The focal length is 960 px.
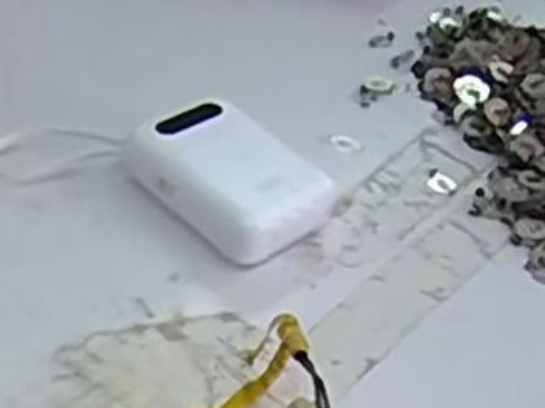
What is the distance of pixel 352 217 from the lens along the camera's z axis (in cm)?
54.1

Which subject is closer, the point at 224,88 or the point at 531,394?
the point at 531,394

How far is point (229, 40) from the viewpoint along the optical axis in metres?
0.68

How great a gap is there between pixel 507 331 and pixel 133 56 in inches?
12.51

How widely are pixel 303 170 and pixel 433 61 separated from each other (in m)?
0.19

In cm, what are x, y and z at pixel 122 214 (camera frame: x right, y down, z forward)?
(-8.1, 0.5, 51.8)

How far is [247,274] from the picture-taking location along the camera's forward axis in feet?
1.62

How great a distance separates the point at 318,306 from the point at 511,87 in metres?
0.23

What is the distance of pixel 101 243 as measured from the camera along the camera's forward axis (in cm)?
50.2

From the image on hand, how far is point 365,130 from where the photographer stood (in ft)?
1.99

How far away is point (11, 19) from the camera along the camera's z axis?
658 mm

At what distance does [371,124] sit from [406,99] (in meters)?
0.04

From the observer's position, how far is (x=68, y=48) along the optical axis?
0.65 m

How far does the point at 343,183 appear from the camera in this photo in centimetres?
56.7

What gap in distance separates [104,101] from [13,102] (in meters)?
0.06

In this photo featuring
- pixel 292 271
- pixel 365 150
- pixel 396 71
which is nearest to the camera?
pixel 292 271

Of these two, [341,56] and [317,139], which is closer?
[317,139]

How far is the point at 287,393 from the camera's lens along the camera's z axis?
43.4 cm

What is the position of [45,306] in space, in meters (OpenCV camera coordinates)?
(-0.109, 0.049, 0.461)

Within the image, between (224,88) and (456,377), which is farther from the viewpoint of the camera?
(224,88)

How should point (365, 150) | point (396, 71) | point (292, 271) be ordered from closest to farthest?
point (292, 271) < point (365, 150) < point (396, 71)

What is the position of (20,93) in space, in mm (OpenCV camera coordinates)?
(-157, -69, 596)

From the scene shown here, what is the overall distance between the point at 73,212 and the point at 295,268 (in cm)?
12.3
